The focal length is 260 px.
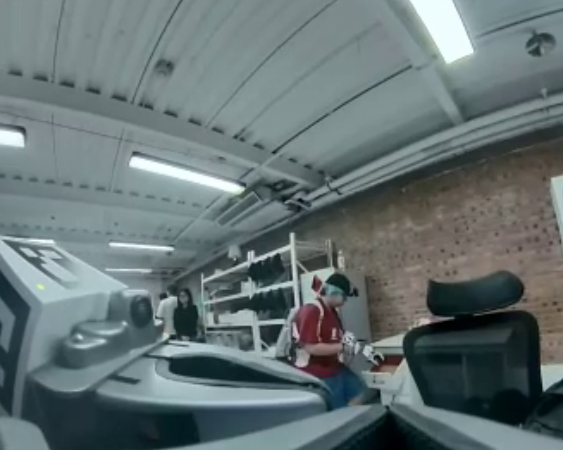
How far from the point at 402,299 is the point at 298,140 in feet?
6.644

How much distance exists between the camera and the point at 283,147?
2.927 m

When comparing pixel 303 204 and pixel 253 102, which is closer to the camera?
pixel 253 102

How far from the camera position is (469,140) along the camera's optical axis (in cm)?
187.0

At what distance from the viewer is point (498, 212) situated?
1.761 metres

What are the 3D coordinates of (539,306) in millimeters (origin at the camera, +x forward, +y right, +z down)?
(1305, 2021, 591)

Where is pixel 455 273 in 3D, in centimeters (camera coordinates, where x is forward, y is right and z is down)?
(199.9, 158.1, 41.2)

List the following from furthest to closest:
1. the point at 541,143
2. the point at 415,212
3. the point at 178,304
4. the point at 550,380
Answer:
the point at 178,304, the point at 415,212, the point at 541,143, the point at 550,380

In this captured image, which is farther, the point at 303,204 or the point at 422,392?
the point at 303,204

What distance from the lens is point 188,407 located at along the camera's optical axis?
10.1cm

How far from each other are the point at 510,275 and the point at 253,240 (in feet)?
14.811

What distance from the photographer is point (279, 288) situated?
3099mm

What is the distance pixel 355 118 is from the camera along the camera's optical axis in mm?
2433

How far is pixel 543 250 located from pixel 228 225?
13.589 feet

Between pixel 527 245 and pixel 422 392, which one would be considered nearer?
pixel 422 392

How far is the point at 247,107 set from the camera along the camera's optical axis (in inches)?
94.53

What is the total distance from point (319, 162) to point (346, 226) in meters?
0.859

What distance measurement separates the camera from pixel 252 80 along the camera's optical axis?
2092mm

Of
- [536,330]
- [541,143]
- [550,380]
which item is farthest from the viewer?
[541,143]

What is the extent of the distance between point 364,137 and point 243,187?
1.401 m

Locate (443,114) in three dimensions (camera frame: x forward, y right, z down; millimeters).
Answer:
(2166, 1460, -1163)

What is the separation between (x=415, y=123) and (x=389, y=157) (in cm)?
48.1

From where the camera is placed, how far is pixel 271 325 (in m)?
3.272
